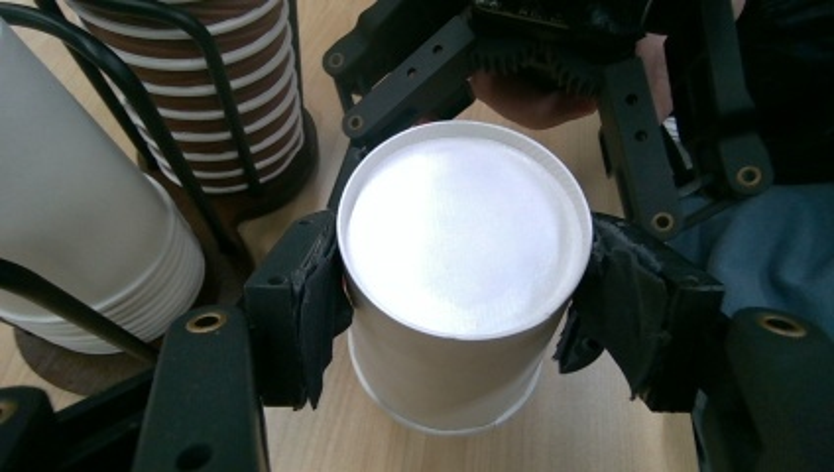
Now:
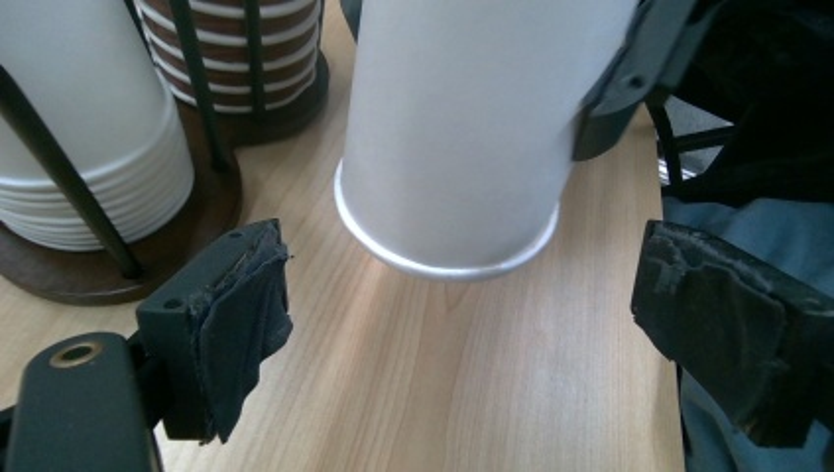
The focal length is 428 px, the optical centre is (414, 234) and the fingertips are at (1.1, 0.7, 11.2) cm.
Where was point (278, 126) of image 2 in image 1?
[275, 195]
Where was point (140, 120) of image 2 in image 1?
[147, 242]
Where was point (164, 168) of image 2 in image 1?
[176, 270]
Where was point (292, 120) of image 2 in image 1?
[287, 187]
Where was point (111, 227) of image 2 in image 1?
[131, 335]
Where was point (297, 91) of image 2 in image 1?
[288, 159]
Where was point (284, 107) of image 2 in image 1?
[278, 176]
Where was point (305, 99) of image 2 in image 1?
[297, 162]
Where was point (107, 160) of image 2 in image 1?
[123, 286]
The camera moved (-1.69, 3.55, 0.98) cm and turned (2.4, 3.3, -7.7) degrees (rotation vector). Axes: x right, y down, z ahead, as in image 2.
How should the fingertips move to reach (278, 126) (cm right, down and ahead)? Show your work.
Match in image 1: (275, 195)
Lens distortion: small
Without the rotation = (275, 195) rotated by (-2.4, -3.3, 7.7) degrees = (253, 192)
Disparity in y = 192 − 126 = 66 px
Pixels from centre = 192 − 234 = -42 px
Depth = (focal length × move down − pixels from centre × move ahead) / disparity = (428 × 3.55 − (-42) × 0.98) / 66 = (1519.4 − (-41.16)) / 66 = 1560.56 / 66 = 23.6 cm
Right of the camera = (x − centre x) × depth / focal length = (278 − 414) × 23.6 / 428 = -7.5 cm
Down from the camera = (y − centre y) × depth / focal length = (126 − 234) × 23.6 / 428 = -6.0 cm
Offset = (right, down, depth) − fingertips = (-7.5, -6.0, 23.6) − (1.1, 0.7, 11.2) = (-8.6, -6.7, 12.4) cm
Would closing now pinch that exact spot? no
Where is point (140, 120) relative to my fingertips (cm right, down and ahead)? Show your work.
Match in image 1: (147, 242)
Lens distortion: small
Without the rotation = (147, 242) rotated by (-2.4, -3.3, 7.7) degrees = (112, 222)
Disparity in y = 222 − 120 = 102 px
Pixels from centre = 222 − 234 = -12 px
Depth = (focal length × move down − pixels from centre × move ahead) / disparity = (428 × 3.55 − (-12) × 0.98) / 102 = (1519.4 − (-11.76)) / 102 = 1531.16 / 102 = 15.0 cm
Right of the camera = (x − centre x) × depth / focal length = (140 − 414) × 15.0 / 428 = -9.6 cm
Down from the camera = (y − centre y) × depth / focal length = (120 − 234) × 15.0 / 428 = -4.0 cm
Offset = (right, down, depth) − fingertips = (-9.6, -4.0, 15.0) − (1.1, 0.7, 11.2) = (-10.7, -4.7, 3.8) cm
Would closing now pinch that exact spot? no
